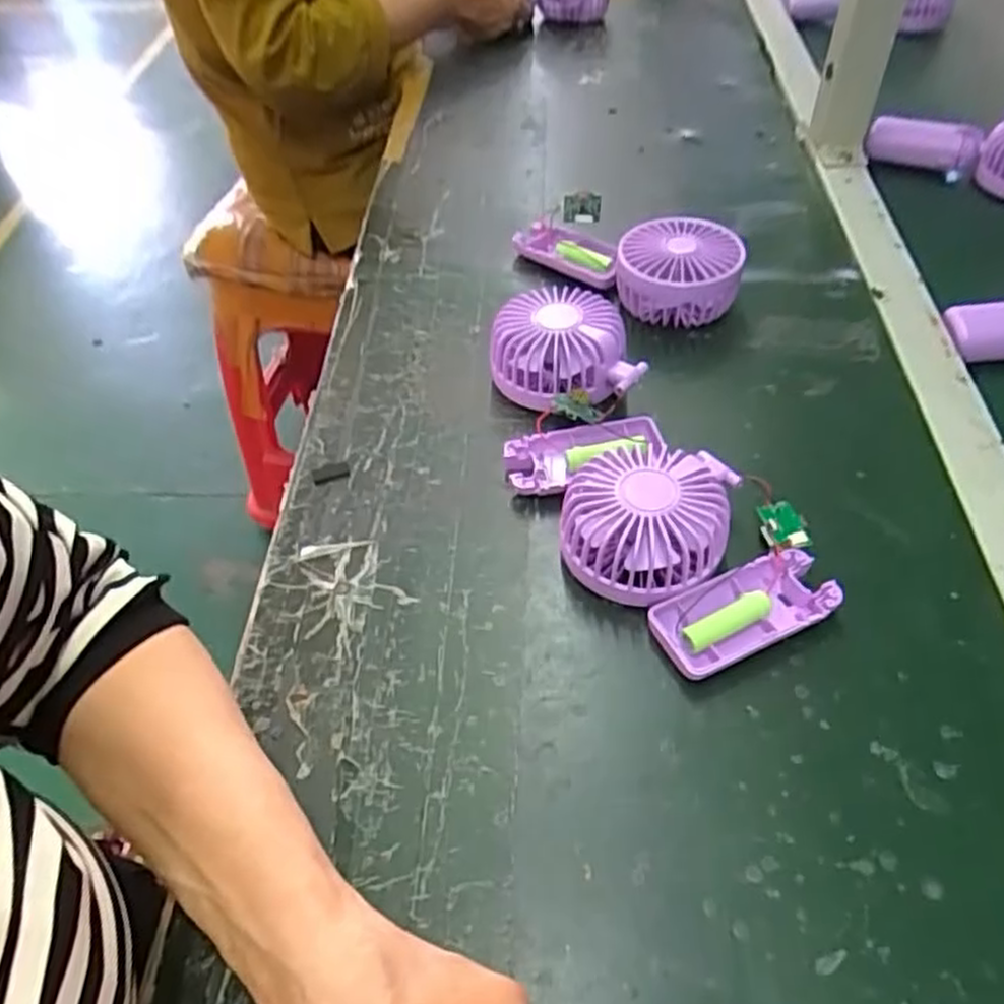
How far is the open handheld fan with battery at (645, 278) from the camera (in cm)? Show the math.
Edge pixels: (517, 255), (746, 255)
True size: about 16.9 cm
Size in the image = 746 - 517 = 229 px
Focal length: about 770 px
Depth = focal length * true size / size in the image = 770 * 16.9 / 229 = 56.8 cm
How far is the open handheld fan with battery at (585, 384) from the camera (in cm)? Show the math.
Edge pixels: (558, 285), (558, 494)
True size: about 12.8 cm
Size in the image = 494 - 285 = 209 px
Depth = focal length * true size / size in the image = 770 * 12.8 / 209 = 47.2 cm
